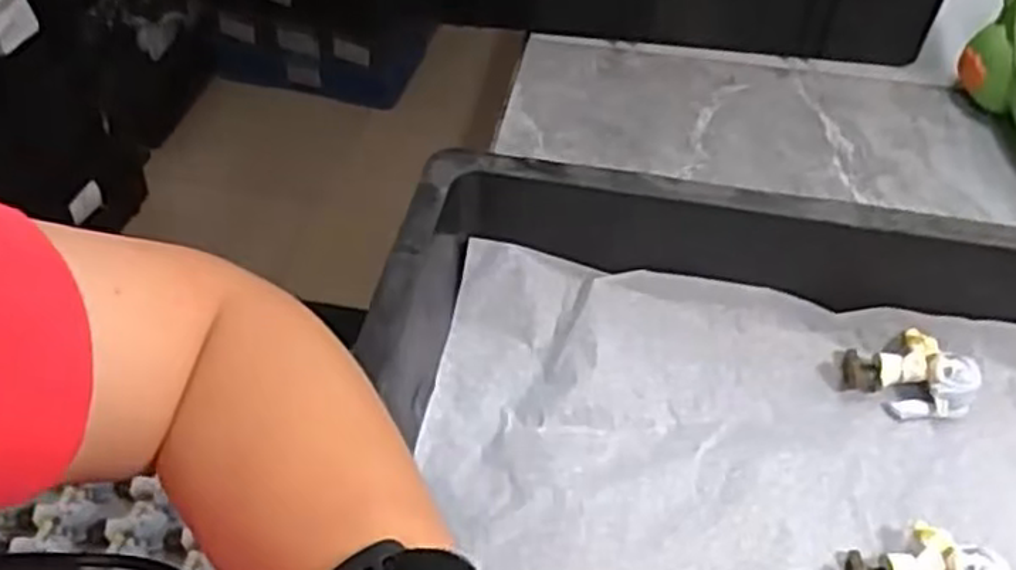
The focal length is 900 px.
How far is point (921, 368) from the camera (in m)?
0.453
